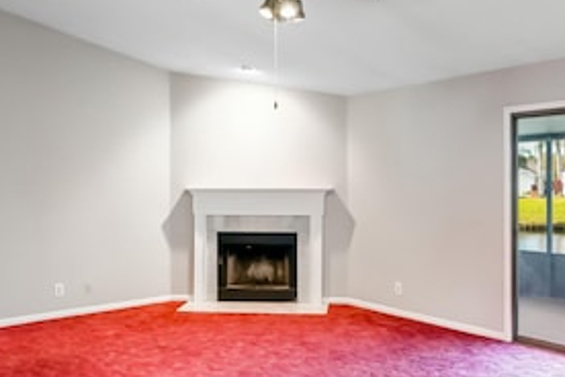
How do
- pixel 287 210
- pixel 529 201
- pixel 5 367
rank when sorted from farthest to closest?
pixel 287 210 > pixel 529 201 > pixel 5 367

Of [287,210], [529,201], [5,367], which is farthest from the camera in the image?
[287,210]

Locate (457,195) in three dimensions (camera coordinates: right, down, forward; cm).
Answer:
(175, 7, 517)

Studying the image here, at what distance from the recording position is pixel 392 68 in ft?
17.0

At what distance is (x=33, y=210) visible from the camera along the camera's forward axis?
5.59m

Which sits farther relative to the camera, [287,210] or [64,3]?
[287,210]

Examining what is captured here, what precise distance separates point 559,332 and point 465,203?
148 centimetres

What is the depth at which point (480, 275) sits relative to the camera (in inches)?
196

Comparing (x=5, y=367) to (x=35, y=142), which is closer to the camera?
(x=5, y=367)

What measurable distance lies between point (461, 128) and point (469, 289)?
5.18 ft

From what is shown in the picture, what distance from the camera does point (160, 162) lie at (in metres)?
6.39

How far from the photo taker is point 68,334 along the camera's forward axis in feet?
16.7

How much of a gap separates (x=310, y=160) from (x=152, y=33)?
235cm

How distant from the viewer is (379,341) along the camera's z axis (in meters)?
4.79

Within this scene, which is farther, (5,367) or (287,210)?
(287,210)

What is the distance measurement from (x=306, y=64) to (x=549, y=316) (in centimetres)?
372

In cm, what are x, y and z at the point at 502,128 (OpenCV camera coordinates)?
(204, -56, 478)

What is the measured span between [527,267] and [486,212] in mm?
2378

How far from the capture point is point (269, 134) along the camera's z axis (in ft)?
21.1

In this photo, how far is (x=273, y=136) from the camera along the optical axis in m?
6.42

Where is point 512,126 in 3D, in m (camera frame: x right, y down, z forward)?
(2.11, -0.58, 4.73)

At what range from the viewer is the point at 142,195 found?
6.26 meters

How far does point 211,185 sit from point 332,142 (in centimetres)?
155
